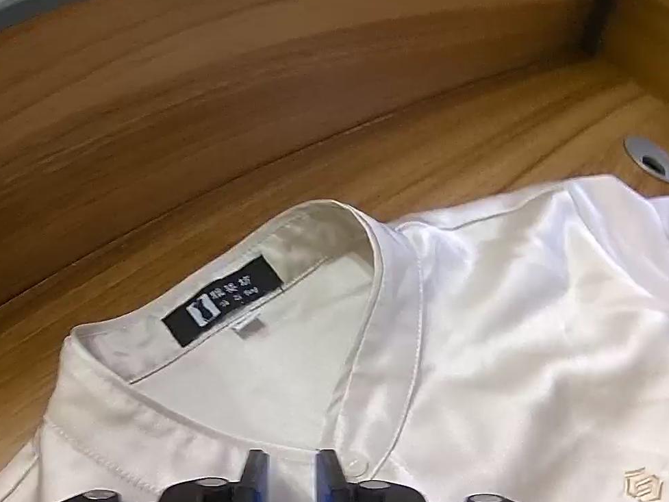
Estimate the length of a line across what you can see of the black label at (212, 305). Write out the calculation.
Real span ≈ 5.3 cm
Endpoints: (169, 331), (274, 269)
Apparent span = √((274 − 169)² + (331 − 269)²) = 122 px
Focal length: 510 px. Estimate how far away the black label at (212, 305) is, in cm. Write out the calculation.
Distance from the camera = focal length × real span ÷ apparent span = 510 × 5.3 ÷ 122 = 22.2 cm
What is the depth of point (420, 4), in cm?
26.7
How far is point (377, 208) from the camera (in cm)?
26.4
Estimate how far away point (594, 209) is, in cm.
25.5
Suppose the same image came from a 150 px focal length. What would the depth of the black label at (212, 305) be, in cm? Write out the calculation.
Distance from the camera = focal length × real span ÷ apparent span = 150 × 5.3 ÷ 122 = 6.5 cm
